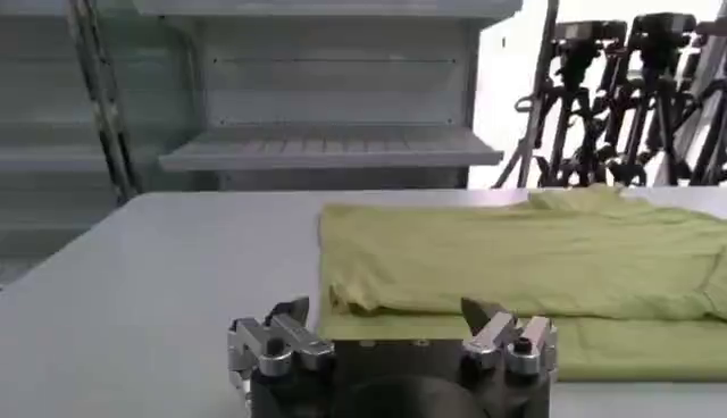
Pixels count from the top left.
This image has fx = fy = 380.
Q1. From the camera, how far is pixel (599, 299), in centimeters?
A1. 32.3cm

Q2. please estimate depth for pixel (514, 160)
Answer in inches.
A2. 52.3in

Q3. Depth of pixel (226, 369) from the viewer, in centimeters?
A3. 25.2cm

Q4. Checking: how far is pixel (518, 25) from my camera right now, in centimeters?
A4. 127.2cm

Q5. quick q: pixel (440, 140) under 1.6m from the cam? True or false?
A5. true

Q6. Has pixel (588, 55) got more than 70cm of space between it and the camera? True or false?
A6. true

